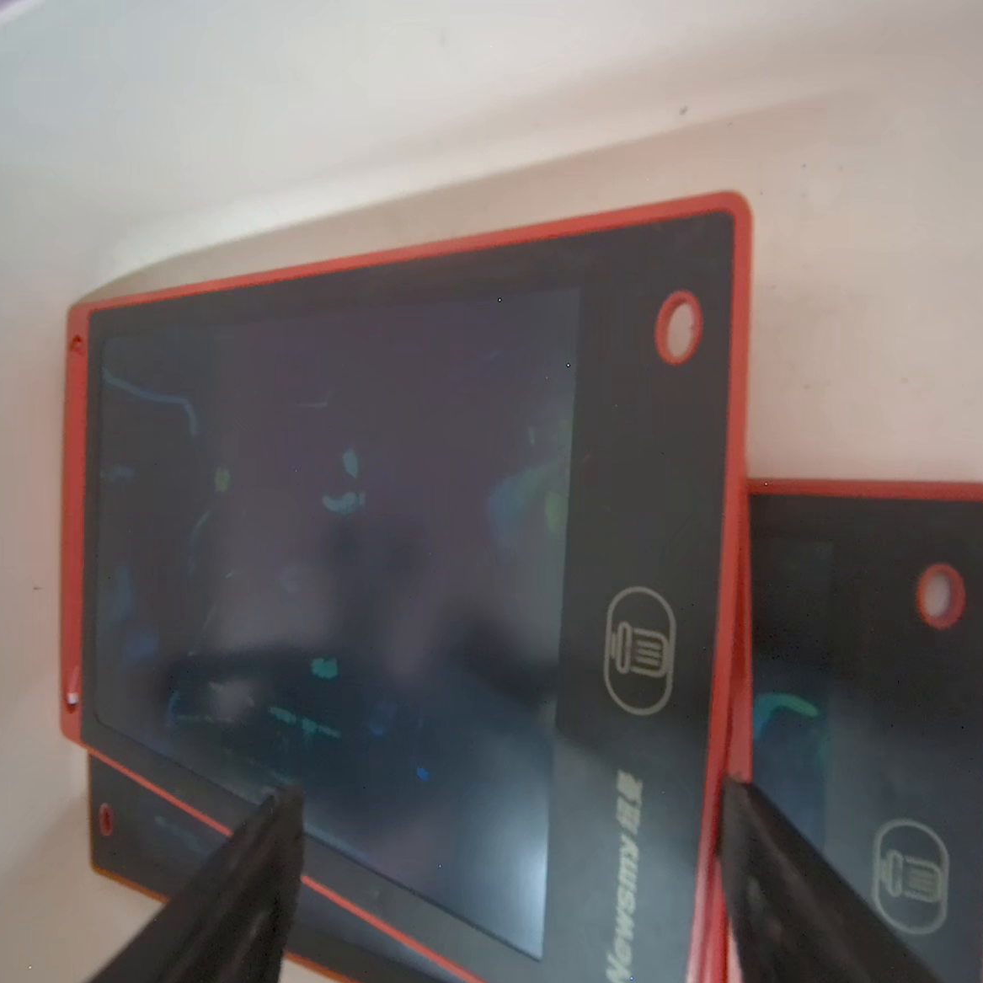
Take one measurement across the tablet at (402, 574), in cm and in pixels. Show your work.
Physical size ≈ 14.6 cm
Edges: (396, 940), (408, 250)
Size in pixels = √((408 − 396)² + (940 − 250)²) = 690 px
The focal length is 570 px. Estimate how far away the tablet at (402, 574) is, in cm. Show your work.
Distance = focal length × physical size / size in pixels = 570 × 14.6 / 690 = 12.1 cm
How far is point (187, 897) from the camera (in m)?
0.072
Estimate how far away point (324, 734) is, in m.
0.140
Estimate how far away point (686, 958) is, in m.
0.095
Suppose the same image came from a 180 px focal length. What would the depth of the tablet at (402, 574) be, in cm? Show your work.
Distance = focal length × physical size / size in pixels = 180 × 14.6 / 690 = 3.8 cm
